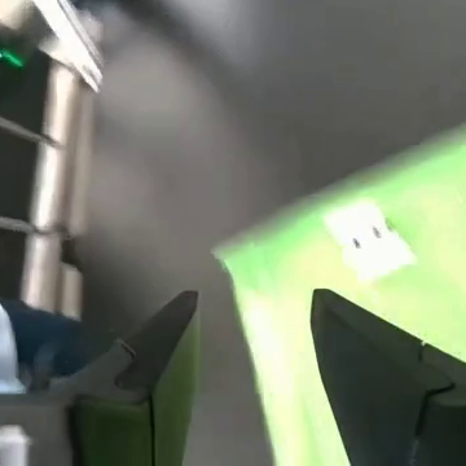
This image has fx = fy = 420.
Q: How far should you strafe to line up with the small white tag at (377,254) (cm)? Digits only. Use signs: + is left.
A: -5.7
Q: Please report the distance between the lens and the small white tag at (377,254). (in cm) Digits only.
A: 17.4
